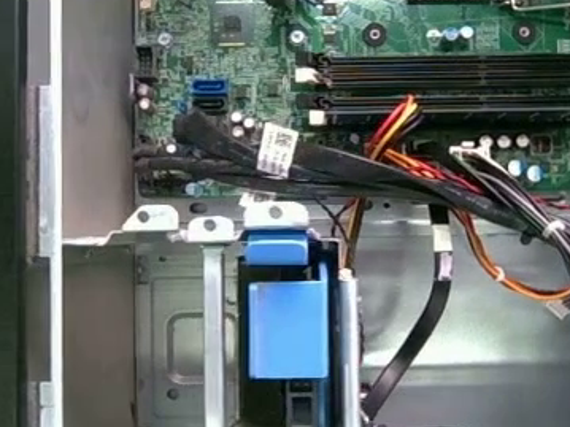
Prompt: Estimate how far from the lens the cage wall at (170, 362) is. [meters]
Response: 0.323 m

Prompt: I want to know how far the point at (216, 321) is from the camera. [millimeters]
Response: 174 mm

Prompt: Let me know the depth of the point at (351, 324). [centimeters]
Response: 18.1 cm

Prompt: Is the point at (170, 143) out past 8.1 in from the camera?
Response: Yes

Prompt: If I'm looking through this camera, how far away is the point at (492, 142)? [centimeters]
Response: 30.5 cm

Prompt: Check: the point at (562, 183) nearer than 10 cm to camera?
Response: No

